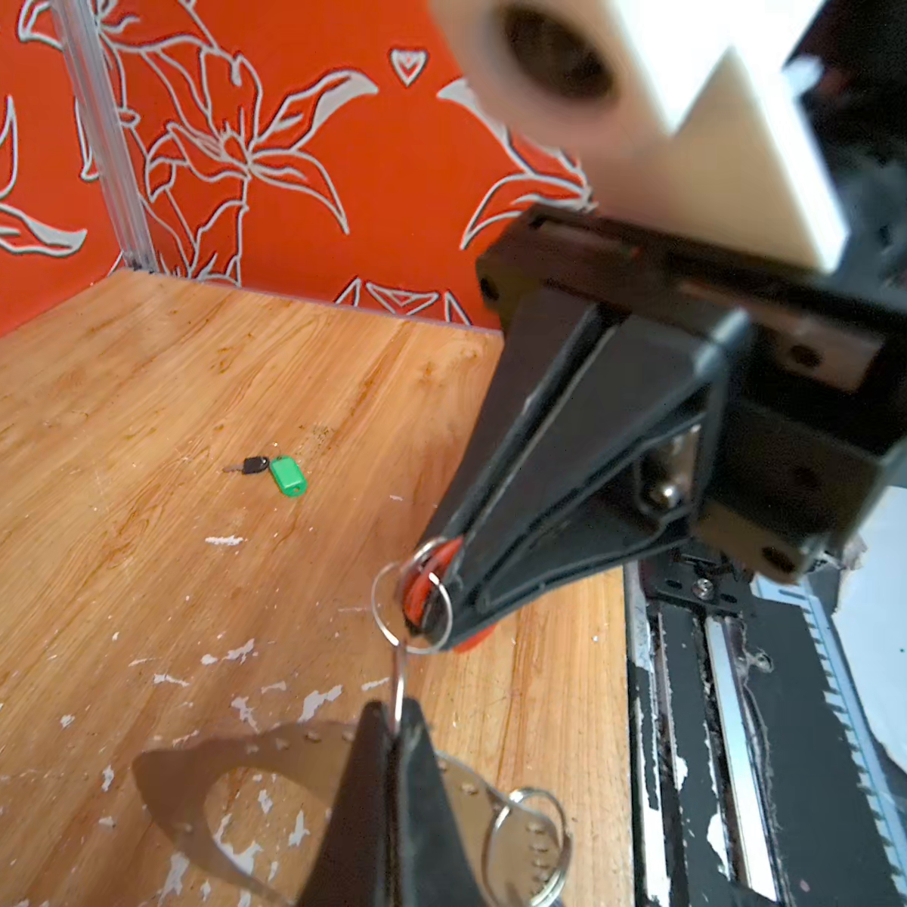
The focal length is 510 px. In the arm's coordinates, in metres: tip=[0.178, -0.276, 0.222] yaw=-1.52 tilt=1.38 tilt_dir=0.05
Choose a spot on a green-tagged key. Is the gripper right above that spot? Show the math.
Green-tagged key: at (284, 467)
Where the gripper would land: below the image
Offset right in the image ~ -0.091 m
Offset up in the image ~ 0.299 m
Image right, in the arm's axes = (cos(yaw), sin(yaw)) = (cos(-1.52), sin(-1.52)) = (0.051, -0.999)
Image up, in the arm's axes = (-sin(yaw), cos(yaw)) = (0.999, 0.051)
Move = offset right * image right + offset up * image up = -0.091 * (0.051, -0.999) + 0.299 * (0.999, 0.051) = (0.294, 0.106) m
Target = tip + move = (0.178, -0.276) + (0.294, 0.106) = (0.472, -0.170) m
Length of the move = sqrt(0.294**2 + 0.106**2) = 0.313 m
Lined up (within 0.02 m)? 0.313 >= 0.02, so no
